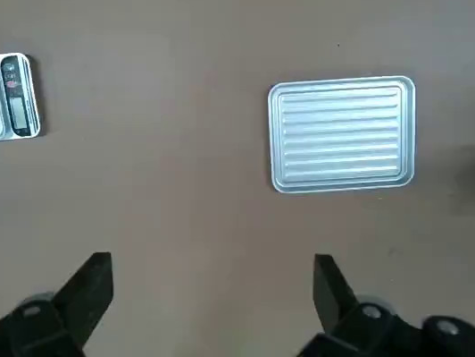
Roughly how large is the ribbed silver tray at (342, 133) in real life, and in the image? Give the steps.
Physical size ≈ 25.8 cm
Edge pixels: (269, 138), (414, 130)
Size in the image = √((414 − 269)² + (138 − 130)²) = 145 px
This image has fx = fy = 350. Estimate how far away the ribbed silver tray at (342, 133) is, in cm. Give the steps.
Depth = focal length × physical size / size in the image = 350 × 25.8 / 145 = 62.3 cm
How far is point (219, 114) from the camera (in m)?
0.622
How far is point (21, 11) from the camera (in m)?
0.599
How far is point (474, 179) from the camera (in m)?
0.634
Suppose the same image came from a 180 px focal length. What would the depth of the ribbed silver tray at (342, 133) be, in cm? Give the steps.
Depth = focal length × physical size / size in the image = 180 × 25.8 / 145 = 32.0 cm
